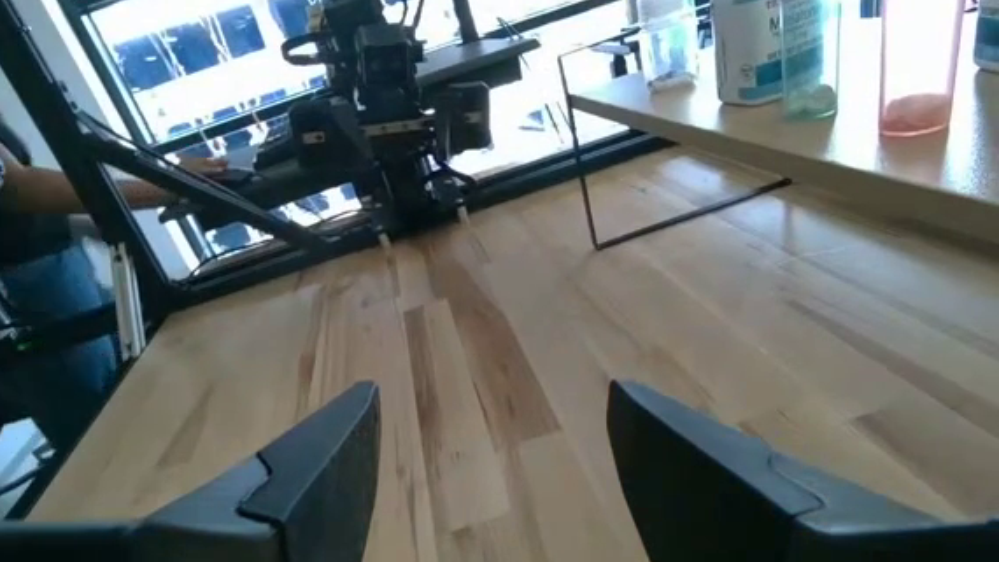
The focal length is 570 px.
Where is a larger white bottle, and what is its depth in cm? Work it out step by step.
Pixel: (736, 41)
Opposite edges: (715, 47), (780, 47)
Size in the image = 780 − 715 = 65 px
Actual size ≈ 3.2 cm
Depth = focal length × actual size ÷ size in the image = 570 × 3.2 ÷ 65 = 28.1 cm
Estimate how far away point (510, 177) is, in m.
0.77
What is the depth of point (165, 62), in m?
3.02
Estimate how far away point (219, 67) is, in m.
3.04
